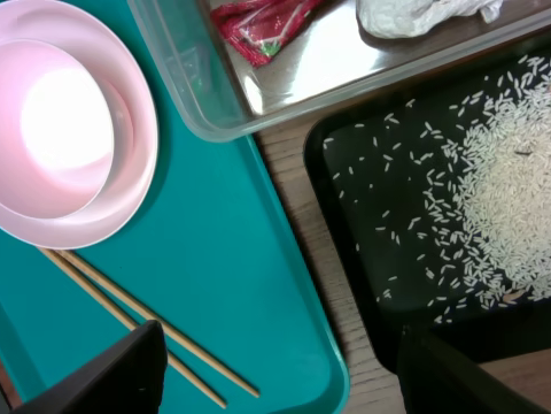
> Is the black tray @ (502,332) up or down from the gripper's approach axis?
Down.
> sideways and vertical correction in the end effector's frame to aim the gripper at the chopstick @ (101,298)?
15.8 cm left; 13.7 cm down.
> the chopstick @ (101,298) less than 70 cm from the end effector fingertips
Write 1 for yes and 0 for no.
1
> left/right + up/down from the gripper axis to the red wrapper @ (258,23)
1.6 cm left; 7.9 cm up.
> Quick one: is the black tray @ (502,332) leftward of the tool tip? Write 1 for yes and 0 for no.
0
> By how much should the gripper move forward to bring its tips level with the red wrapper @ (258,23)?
20.4 cm.
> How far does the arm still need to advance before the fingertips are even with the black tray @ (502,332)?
13.0 cm.
